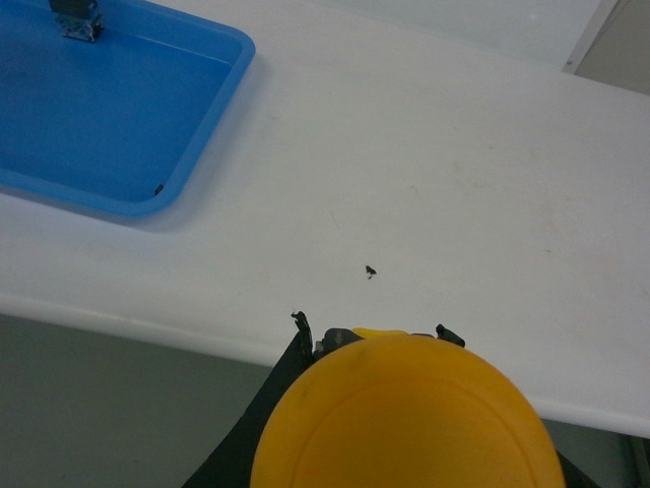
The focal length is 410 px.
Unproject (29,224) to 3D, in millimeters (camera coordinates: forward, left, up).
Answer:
(302, 225, 21)

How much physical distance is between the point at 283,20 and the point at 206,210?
307mm

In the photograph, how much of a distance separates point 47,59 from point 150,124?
0.424 ft

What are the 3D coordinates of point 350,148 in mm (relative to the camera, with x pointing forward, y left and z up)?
(411, -20, 104)

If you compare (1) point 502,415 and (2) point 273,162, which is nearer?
(1) point 502,415

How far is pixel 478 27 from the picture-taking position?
568 mm

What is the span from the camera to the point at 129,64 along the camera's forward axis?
0.41m

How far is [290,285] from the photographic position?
319 millimetres

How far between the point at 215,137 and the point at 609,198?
43.0cm

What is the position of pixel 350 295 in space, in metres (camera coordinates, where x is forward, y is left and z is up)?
(0.325, -0.015, -0.035)

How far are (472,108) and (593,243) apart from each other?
0.679 feet

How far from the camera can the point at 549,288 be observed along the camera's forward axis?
0.37m

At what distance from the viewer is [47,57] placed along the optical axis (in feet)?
1.28

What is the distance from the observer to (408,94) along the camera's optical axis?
0.48 meters

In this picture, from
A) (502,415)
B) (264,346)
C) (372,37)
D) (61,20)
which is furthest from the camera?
(372,37)

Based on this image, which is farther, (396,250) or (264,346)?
(396,250)

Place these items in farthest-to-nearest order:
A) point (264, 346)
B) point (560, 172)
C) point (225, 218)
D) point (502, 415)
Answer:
point (560, 172), point (225, 218), point (264, 346), point (502, 415)

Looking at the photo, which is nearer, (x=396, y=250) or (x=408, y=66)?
(x=396, y=250)

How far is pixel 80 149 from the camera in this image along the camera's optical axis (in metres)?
0.34

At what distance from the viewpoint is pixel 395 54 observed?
0.52 metres

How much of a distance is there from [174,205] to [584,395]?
365 millimetres

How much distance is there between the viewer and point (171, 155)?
35.7 centimetres

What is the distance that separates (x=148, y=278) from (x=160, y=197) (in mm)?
60
